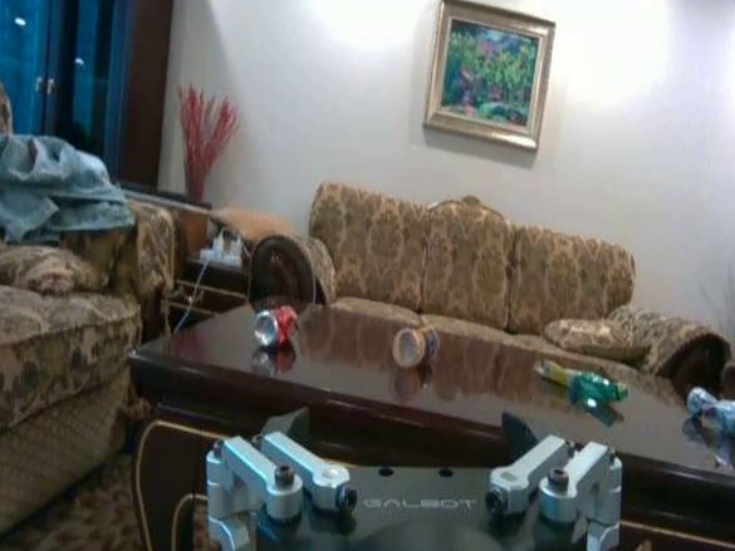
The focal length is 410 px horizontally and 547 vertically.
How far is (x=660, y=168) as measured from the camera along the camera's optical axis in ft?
8.896

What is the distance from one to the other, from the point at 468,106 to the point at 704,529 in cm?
244.9

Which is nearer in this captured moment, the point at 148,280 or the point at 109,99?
the point at 148,280

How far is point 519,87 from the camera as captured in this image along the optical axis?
2.761m

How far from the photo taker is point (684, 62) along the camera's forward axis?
105.40 inches

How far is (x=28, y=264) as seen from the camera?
3.801 feet

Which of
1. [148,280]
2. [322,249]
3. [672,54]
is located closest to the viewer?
[148,280]

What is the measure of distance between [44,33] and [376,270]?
2.223 metres

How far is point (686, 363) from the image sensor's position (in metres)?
1.791

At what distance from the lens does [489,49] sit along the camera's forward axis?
2.762 meters

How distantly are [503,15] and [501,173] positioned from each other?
0.794 m

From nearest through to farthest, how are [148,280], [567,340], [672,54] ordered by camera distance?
[148,280] → [567,340] → [672,54]

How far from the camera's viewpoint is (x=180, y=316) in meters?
2.075

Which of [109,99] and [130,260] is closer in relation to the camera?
[130,260]

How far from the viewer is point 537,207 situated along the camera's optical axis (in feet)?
9.150

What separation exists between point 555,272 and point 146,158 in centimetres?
271.5

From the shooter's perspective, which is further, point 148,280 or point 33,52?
point 33,52

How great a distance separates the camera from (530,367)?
1.137m

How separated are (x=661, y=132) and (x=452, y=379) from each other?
2.722 metres

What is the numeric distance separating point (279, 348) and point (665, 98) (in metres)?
3.041

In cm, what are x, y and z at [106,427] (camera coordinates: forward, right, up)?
(130.2, -82.1, -35.9)

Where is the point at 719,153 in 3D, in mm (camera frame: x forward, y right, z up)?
(2683, 2413, 627)

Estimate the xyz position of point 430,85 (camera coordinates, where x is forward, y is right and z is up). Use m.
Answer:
(2.797, 0.431, 0.975)
